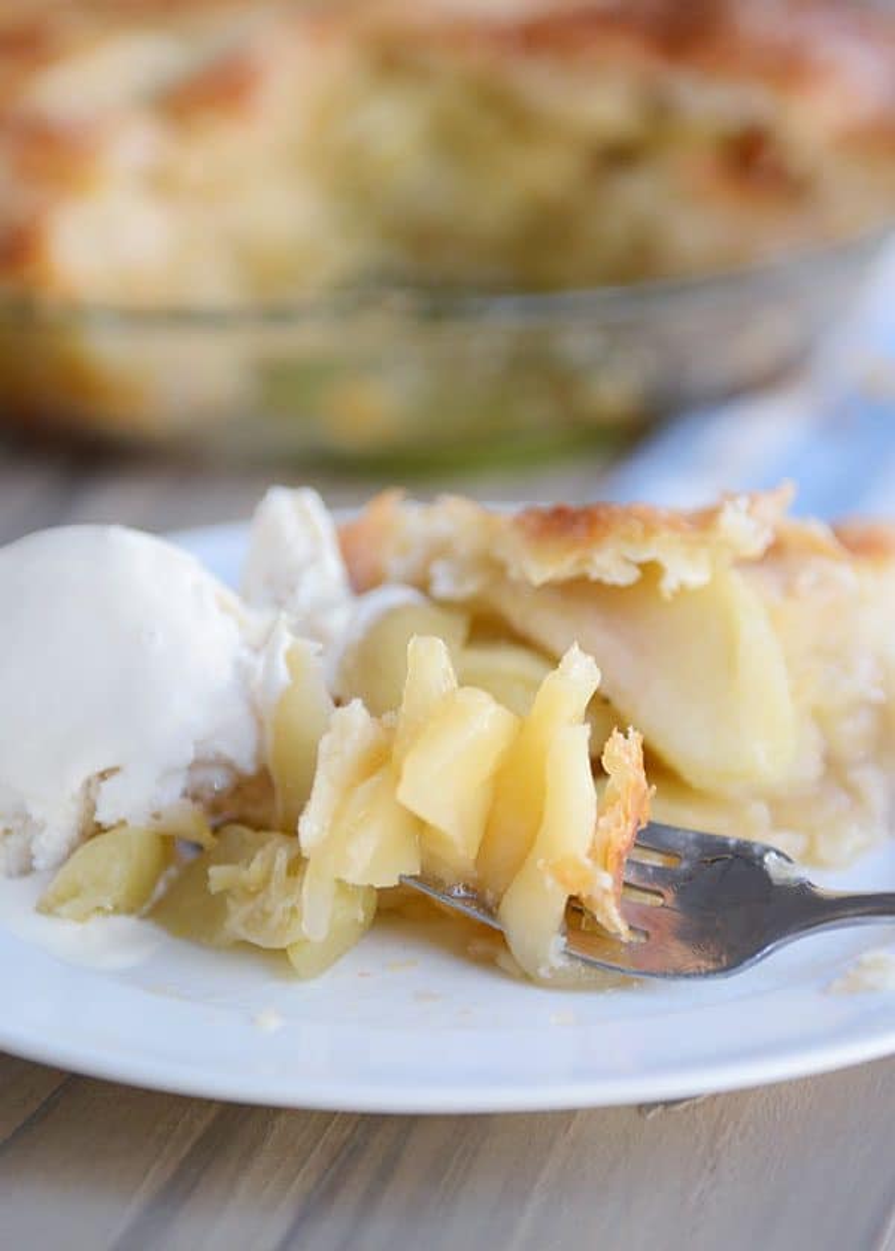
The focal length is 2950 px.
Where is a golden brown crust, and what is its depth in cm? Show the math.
Position in the image: (555, 540)
Edge pixels: (345, 549), (774, 531)
Size in pixels = sqrt((774 - 345)**2 + (549 - 531)**2) = 429 px
Actual size ~ 7.6 cm
Depth = focal length * actual size / size in pixels = 2950 * 7.6 / 429 = 52.3 cm
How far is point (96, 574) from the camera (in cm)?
51.7
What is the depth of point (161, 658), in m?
0.510
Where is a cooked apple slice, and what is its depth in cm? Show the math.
Position in the image: (679, 668)
Edge pixels: (506, 582), (795, 743)
Size in pixels = sqrt((795 - 506)**2 + (743 - 582)**2) = 331 px
Actual size ~ 5.8 cm
Depth = focal length * actual size / size in pixels = 2950 * 5.8 / 331 = 51.7 cm
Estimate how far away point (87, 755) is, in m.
0.500
